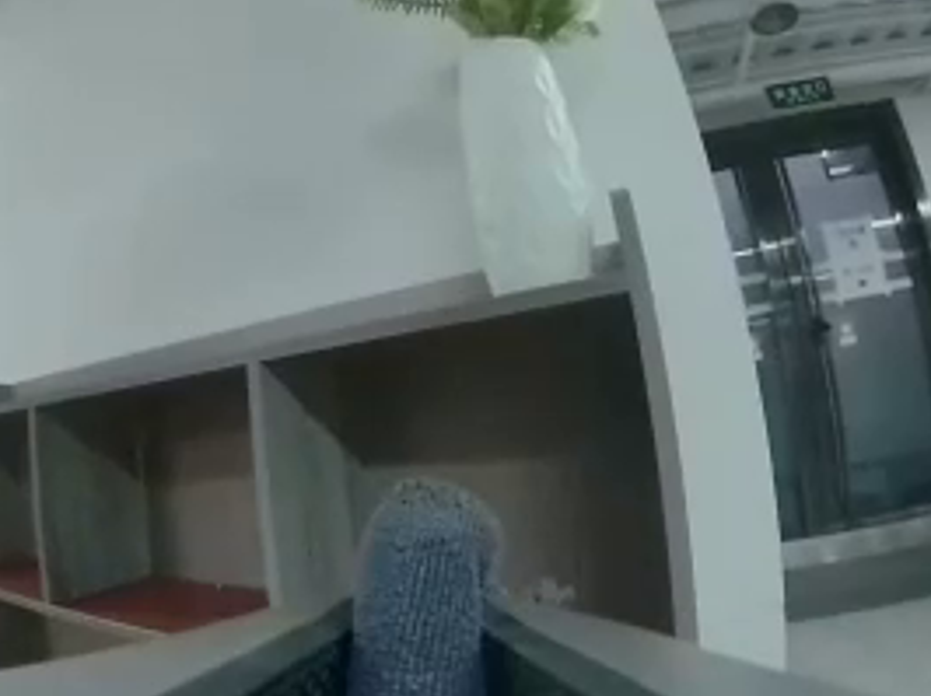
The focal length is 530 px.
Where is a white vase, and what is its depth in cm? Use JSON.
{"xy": [526, 159], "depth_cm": 29.5}
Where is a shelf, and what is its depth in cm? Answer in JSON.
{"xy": [348, 449], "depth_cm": 43.1}
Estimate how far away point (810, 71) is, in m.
2.11
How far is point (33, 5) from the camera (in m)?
0.86
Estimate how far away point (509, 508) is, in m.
0.40
